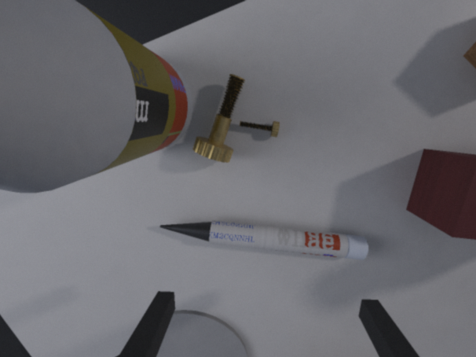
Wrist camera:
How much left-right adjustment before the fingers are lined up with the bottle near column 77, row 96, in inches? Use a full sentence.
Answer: Measured sideways from the fingers, the position of the bottle near column 77, row 96 is 1.9in left.
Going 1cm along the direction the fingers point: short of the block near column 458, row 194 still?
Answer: yep
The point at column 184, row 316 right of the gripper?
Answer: nope
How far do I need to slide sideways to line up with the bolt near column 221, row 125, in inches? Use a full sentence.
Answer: Measured left/right from the fingertips, the bolt near column 221, row 125 sits 1.0in left.
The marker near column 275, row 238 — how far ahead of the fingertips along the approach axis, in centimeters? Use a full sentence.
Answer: The axial distance from the jaws to the marker near column 275, row 238 is 4.7cm.
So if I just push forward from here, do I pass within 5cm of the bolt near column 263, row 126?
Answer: nope
